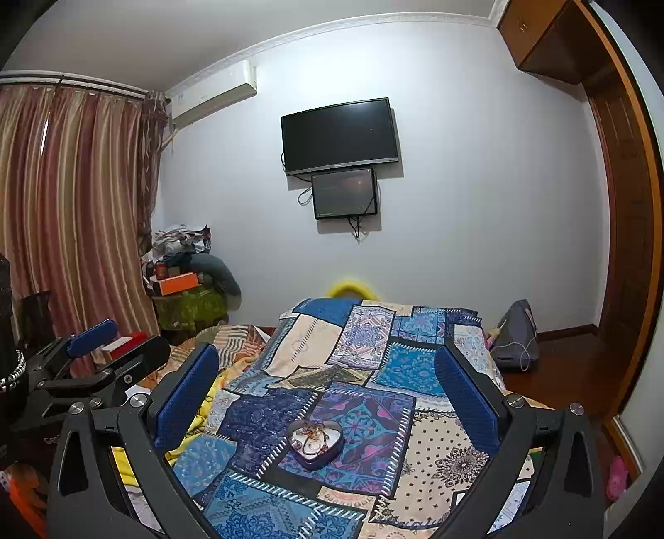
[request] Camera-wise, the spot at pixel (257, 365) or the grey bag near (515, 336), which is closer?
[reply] the spot at pixel (257, 365)
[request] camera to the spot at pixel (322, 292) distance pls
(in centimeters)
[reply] 178.5 centimeters
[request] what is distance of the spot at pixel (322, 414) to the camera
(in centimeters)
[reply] 46.2 centimeters
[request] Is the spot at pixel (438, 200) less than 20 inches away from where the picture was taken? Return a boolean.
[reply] false
